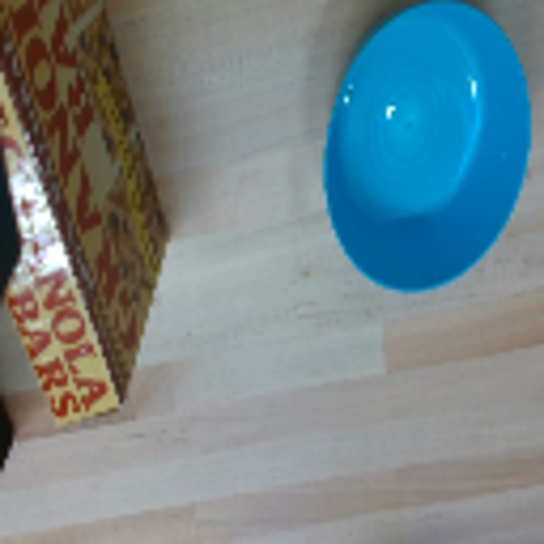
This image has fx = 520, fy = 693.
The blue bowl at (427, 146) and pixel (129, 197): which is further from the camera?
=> blue bowl at (427, 146)
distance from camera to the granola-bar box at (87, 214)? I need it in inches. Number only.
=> 8.7
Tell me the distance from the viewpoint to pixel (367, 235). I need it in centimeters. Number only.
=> 31.3
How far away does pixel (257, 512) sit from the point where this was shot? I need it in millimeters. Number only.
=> 410
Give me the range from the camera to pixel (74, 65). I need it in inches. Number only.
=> 9.1
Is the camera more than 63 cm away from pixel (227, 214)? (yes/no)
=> no
